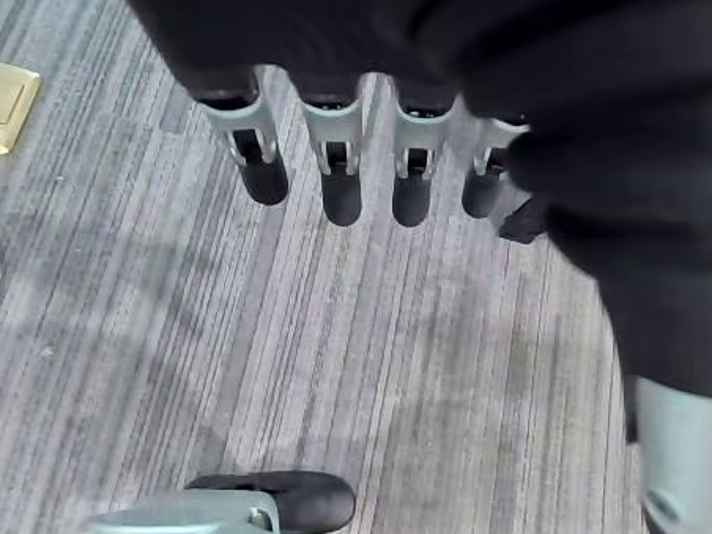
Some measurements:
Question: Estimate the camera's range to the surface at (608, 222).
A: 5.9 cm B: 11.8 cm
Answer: A

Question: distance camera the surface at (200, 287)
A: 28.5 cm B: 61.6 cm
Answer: B

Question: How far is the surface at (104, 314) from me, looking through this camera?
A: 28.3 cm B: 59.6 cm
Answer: B

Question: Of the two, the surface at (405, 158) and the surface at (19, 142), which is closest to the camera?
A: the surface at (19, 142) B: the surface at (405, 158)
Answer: B

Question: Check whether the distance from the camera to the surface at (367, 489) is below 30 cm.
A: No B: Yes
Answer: A

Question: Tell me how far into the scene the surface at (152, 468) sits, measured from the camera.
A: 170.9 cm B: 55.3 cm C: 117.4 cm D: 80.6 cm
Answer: B

